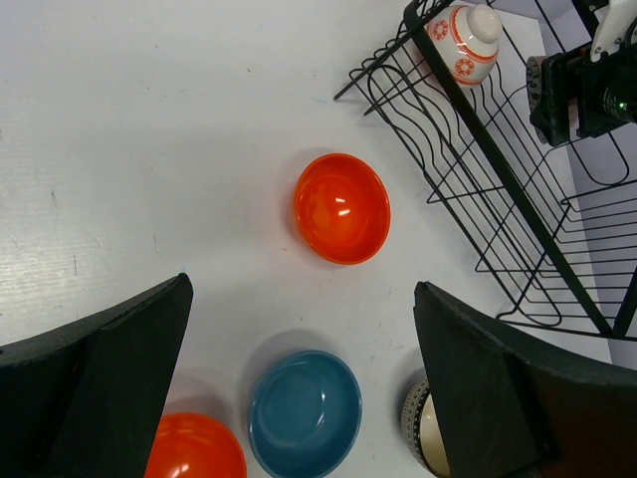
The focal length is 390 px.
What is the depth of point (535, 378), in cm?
6.6
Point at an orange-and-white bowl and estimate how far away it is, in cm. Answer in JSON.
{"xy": [465, 34], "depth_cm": 48.7}
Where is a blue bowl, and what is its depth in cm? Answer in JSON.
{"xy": [306, 413], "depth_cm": 39.3}
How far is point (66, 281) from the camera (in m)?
0.31
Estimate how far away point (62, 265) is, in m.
0.31
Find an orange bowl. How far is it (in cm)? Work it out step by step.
Position in the image: (341, 201)
Edges: (342, 153), (342, 264)
Size in pixels = 264 - 153 = 111 px
Actual size: about 11.1 cm
Depth = focal length * actual size / size in pixels = 390 * 11.1 / 111 = 39.0 cm
